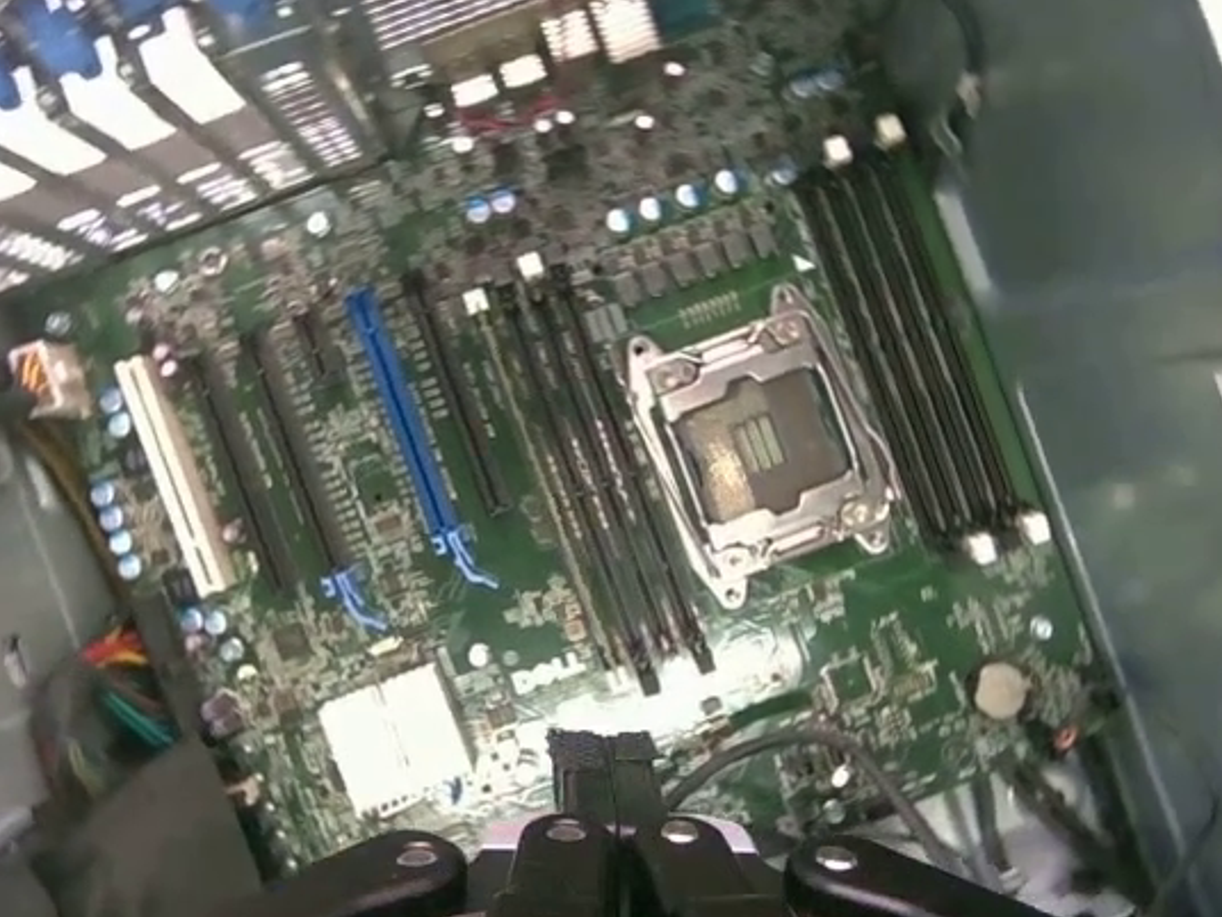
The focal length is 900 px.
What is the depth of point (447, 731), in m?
0.312
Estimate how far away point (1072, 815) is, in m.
0.338
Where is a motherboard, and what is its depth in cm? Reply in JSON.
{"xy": [593, 414], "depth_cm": 32.2}
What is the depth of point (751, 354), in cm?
31.7
